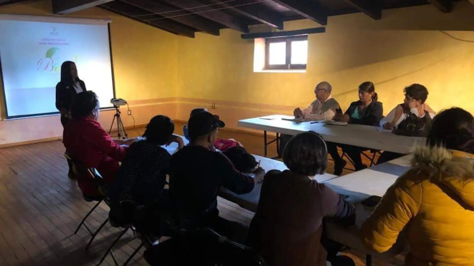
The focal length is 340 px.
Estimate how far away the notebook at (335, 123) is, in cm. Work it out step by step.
Endpoints: (323, 121), (347, 124)
Physical size ≈ 26.0 cm
Size in the image = sqrt((347 - 323)^2 + (124 - 121)^2) = 24 px
Distance = focal length * physical size / size in the image = 340 * 26.0 / 24 = 368.3 cm
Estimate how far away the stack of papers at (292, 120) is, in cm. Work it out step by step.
Endpoints: (281, 119), (304, 120)
Physical size ≈ 26.4 cm
Size in the image = sqrt((304 - 281)^2 + (120 - 119)^2) = 23 px
Distance = focal length * physical size / size in the image = 340 * 26.4 / 23 = 390.3 cm
